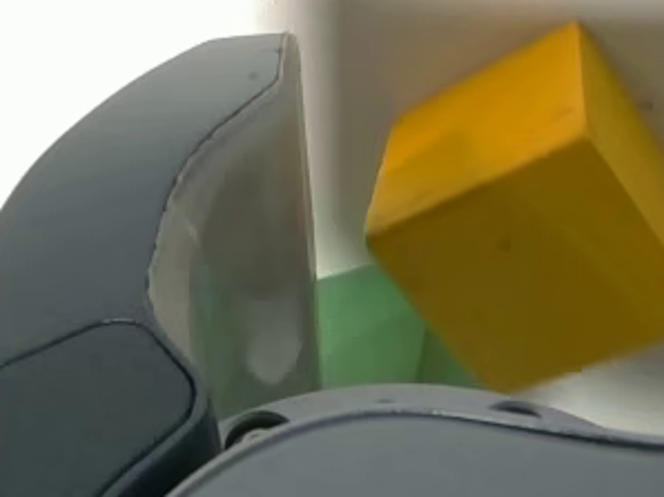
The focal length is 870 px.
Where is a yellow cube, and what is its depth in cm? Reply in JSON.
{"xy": [531, 221], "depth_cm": 13.1}
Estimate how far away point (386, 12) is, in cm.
16.3
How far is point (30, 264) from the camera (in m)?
0.08
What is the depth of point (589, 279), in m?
0.13
